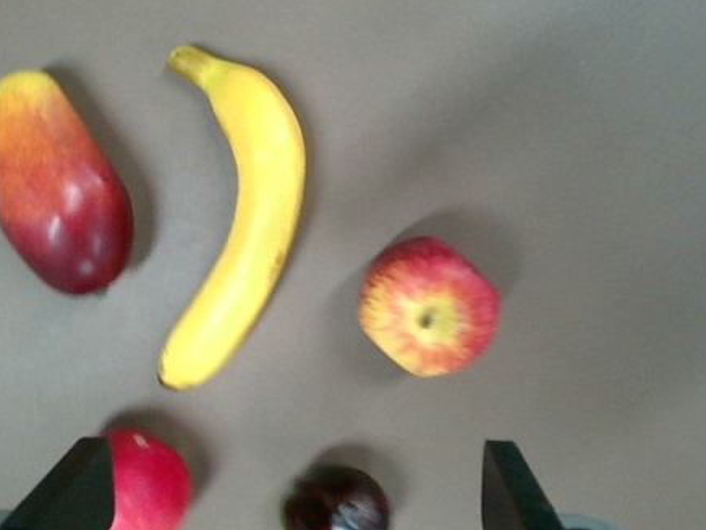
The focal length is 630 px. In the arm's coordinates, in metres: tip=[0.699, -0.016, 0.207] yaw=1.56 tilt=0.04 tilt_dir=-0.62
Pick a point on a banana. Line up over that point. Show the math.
Banana: at (255, 114)
Going straight down, the gripper lands at: (328, 296)
Gap right in the image ≈ -0.034 m
Gap up in the image ≈ 0.106 m
Image right, in the arm's axes = (cos(yaw), sin(yaw)) = (cos(1.56), sin(1.56)) = (0.011, 1.000)
Image up, in the arm's axes = (-sin(yaw), cos(yaw)) = (-1.000, 0.011)
Move = gap right × image right + gap up × image up = -0.034 × (0.011, 1.000) + 0.106 × (-1.000, 0.011) = (-0.106, -0.033) m
Goal = tip + move = (0.699, -0.016) + (-0.106, -0.033) = (0.593, -0.049) m
Length of the move = √((-0.106)² + (-0.033)²) = 0.111 m
Already lined up (within 0.02 m)? 0.111 ≥ 0.02, so no
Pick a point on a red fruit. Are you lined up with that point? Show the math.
Red fruit: at (60, 203)
Going straight down, the gripper lands at: (328, 296)
Gap right in the image ≈ -0.130 m
Gap up in the image ≈ 0.062 m
Image right, in the arm's axes = (cos(yaw), sin(yaw)) = (cos(1.56), sin(1.56)) = (0.011, 1.000)
Image up, in the arm's axes = (-sin(yaw), cos(yaw)) = (-1.000, 0.011)
Move = gap right × image right + gap up × image up = -0.130 × (0.011, 1.000) + 0.062 × (-1.000, 0.011) = (-0.063, -0.129) m
Goal = tip + move = (0.699, -0.016) + (-0.063, -0.129) = (0.636, -0.145) m
Length of the move = √((-0.063)² + (-0.129)²) = 0.144 m
Lined up (within 0.02 m)? 0.144 ≥ 0.02, so no
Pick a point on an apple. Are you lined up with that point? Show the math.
Apple: at (426, 308)
Going straight down, the gripper lands at: (328, 296)
Gap right in the image ≈ 0.051 m
Gap up in the image ≈ 0.008 m
Image right, in the arm's axes = (cos(yaw), sin(yaw)) = (cos(1.56), sin(1.56)) = (0.011, 1.000)
Image up, in the arm's axes = (-sin(yaw), cos(yaw)) = (-1.000, 0.011)
Move = gap right × image right + gap up × image up = 0.051 × (0.011, 1.000) + 0.008 × (-1.000, 0.011) = (-0.007, 0.051) m
Goal = tip + move = (0.699, -0.016) + (-0.007, 0.051) = (0.692, 0.035) m
Length of the move = √((-0.007)² + 0.051²) = 0.051 m
Lined up (within 0.02 m)? 0.051 ≥ 0.02, so no
